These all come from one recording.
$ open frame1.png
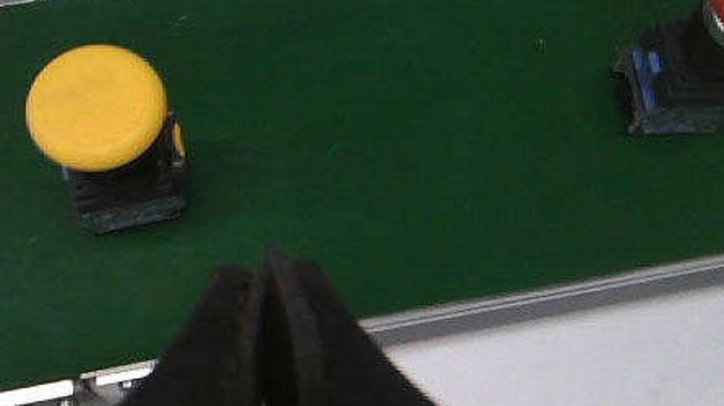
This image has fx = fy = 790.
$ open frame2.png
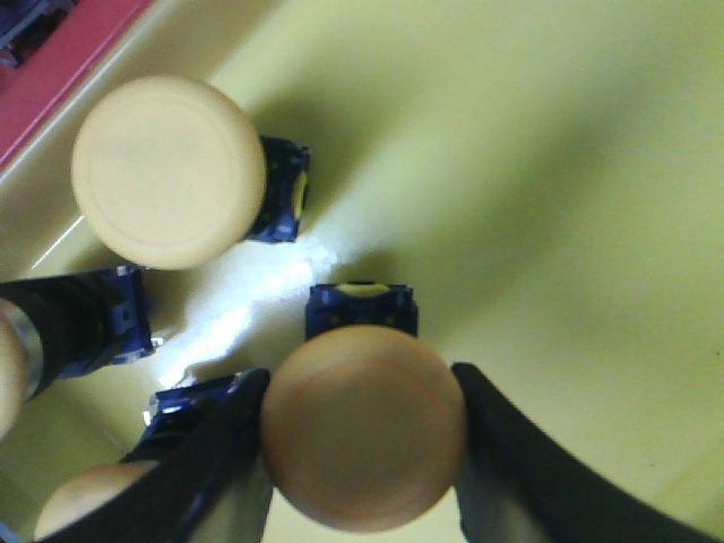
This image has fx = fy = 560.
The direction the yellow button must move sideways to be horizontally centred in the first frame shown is right.
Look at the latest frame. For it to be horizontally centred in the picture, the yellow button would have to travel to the right.
